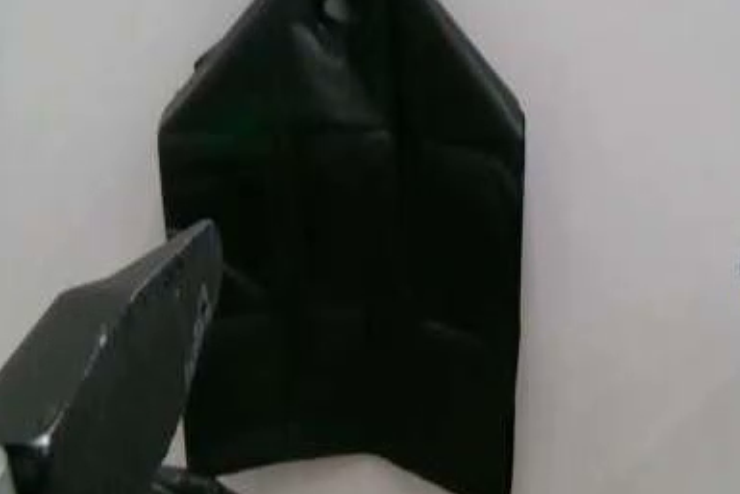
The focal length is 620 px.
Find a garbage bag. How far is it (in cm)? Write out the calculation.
Location: (343, 135)
Endpoints: (160, 151), (523, 163)
Span in the image = √((523 - 160)² + (163 - 151)²) = 363 px
True span ≈ 28.7 cm
Distance from the camera = focal length × true span / span in the image = 620 × 28.7 / 363 = 49.0 cm
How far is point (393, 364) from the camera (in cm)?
54.3
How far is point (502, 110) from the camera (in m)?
0.464
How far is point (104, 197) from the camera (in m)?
0.572
